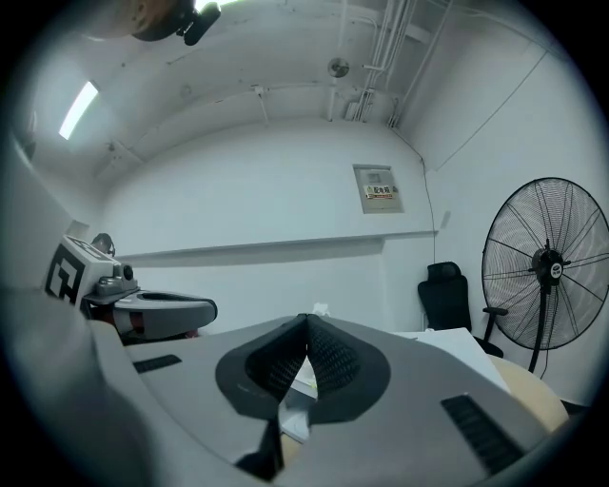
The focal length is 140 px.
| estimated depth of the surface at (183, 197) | 1.212 m |
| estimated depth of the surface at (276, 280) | 1.209 m |
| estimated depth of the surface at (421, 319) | 1.064 m |
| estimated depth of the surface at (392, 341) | 0.063 m |
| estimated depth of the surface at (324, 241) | 1.240 m |
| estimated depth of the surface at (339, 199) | 1.212 m |
